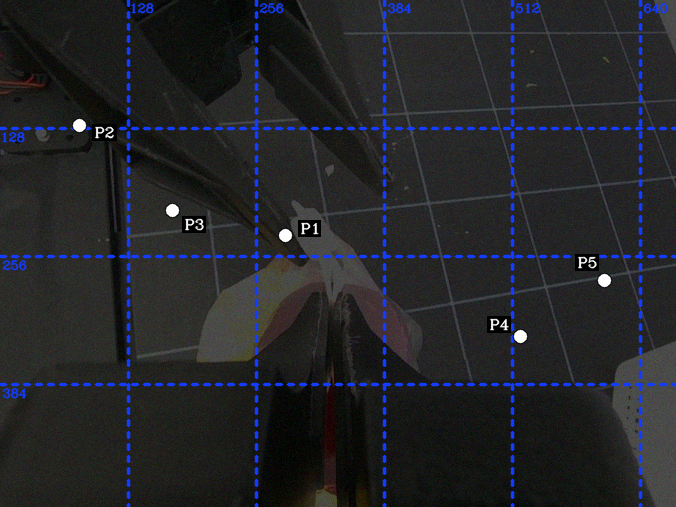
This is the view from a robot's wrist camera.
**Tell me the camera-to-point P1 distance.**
5.6 inches

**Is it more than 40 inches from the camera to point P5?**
No

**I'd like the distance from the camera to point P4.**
16.0 inches

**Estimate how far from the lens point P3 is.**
14.7 inches

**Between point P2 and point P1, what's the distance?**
12.9 inches

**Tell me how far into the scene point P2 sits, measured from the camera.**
14.4 inches

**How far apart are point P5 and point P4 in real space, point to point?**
4.9 inches

